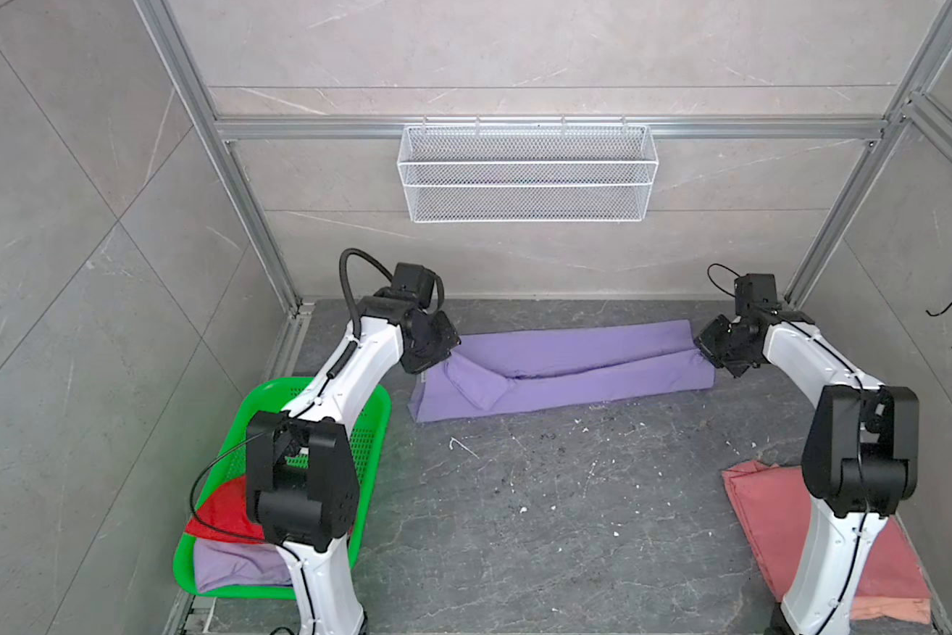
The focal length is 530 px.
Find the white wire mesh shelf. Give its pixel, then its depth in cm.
(608, 178), 89.8 cm
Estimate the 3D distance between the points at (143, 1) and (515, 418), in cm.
87.7
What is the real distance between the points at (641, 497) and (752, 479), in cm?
19.5
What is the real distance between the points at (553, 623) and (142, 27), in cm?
108.4
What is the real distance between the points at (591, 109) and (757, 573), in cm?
81.9
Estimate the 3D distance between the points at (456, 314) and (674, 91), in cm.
62.2
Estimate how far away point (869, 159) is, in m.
0.973
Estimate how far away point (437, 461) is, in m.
0.970
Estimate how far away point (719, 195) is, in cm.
106.1
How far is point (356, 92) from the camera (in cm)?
89.6
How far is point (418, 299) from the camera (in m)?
0.740
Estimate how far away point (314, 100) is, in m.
0.906
